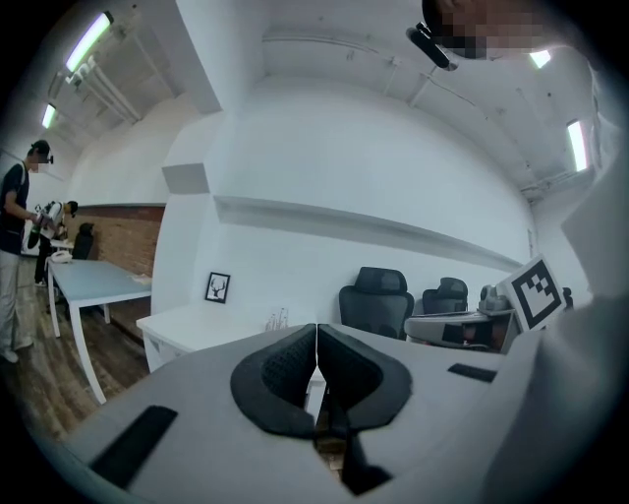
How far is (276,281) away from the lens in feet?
3.238

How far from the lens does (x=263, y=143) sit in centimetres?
90.8

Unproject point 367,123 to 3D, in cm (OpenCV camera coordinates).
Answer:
(44.8, -109.7, 99.5)

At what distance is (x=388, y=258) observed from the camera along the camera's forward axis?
1056 mm

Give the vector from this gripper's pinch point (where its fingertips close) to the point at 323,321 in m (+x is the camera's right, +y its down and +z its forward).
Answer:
(0.056, 0.432, 0.871)

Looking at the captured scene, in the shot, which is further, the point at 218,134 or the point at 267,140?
the point at 267,140

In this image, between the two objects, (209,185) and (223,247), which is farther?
(223,247)

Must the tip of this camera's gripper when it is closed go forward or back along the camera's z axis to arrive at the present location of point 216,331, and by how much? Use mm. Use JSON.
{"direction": "forward", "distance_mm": 432}

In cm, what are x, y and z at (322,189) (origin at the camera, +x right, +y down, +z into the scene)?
(5.2, -39.8, 90.2)

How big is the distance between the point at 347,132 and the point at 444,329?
1.330 metres

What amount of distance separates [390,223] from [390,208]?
0.117m

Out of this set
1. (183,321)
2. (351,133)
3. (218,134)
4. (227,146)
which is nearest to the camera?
(183,321)

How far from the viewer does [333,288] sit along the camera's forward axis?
3.308 feet

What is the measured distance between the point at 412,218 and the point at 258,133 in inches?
51.03

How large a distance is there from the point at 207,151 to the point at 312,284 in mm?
1109

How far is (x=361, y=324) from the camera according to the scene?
2.835 feet

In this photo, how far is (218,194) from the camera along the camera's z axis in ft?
2.807

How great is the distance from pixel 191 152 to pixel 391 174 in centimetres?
139.7

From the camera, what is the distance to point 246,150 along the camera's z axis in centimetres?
89.5

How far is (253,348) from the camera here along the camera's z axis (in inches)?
2.52

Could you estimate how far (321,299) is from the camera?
3.266ft

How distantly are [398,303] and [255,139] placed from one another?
1.553 meters

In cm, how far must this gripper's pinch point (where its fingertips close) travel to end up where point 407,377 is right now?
7.4

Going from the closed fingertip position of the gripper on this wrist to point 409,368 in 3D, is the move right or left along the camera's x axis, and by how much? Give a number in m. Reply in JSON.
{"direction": "right", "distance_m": 0.030}

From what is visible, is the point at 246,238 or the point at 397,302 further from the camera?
the point at 246,238

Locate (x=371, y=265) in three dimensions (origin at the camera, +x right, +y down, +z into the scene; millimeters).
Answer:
(419, 98, 1042)

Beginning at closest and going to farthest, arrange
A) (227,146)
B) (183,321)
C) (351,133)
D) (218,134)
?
(183,321), (218,134), (227,146), (351,133)
